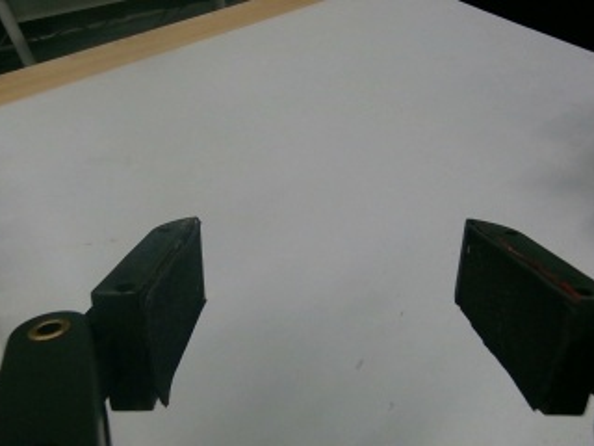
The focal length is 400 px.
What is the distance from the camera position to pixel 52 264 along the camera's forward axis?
21.9cm

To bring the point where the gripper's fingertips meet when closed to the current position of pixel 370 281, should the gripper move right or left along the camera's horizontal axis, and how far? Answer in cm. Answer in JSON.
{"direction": "right", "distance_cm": 3.2}

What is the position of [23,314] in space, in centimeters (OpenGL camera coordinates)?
(-13.8, -4.6, -20.0)

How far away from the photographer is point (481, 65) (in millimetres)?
372

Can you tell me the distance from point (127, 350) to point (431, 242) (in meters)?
0.20

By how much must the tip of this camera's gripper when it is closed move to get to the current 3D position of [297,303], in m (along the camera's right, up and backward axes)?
(-0.008, -0.034, -0.096)

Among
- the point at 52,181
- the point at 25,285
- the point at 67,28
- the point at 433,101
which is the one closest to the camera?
the point at 25,285

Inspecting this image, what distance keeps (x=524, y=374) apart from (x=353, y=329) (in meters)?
0.13

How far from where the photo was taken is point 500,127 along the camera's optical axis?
1.023 ft

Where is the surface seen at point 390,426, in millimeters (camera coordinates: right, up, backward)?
(40, -88, -173)

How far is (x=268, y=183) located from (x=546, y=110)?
0.787ft

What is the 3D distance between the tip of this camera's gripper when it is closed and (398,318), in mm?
110

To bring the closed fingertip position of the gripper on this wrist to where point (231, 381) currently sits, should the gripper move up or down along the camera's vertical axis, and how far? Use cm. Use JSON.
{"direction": "down", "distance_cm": 6.5}

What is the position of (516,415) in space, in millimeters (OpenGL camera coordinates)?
(97, -85, -178)

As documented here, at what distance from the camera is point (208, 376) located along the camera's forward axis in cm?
18.4

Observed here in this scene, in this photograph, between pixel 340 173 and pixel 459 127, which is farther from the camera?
pixel 459 127

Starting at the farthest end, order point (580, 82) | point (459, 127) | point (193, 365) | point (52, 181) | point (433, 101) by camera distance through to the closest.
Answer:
point (580, 82), point (433, 101), point (459, 127), point (52, 181), point (193, 365)

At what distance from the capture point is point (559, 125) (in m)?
0.32

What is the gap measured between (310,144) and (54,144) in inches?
7.20

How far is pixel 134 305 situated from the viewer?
0.07 m

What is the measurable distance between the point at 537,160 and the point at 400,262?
0.474ft

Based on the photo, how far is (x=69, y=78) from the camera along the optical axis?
1.206ft

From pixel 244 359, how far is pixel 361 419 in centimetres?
5.9

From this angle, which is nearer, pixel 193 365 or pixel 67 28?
pixel 193 365

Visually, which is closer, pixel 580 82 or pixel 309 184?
pixel 309 184

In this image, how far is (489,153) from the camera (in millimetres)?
291

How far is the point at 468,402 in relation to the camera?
0.593 ft
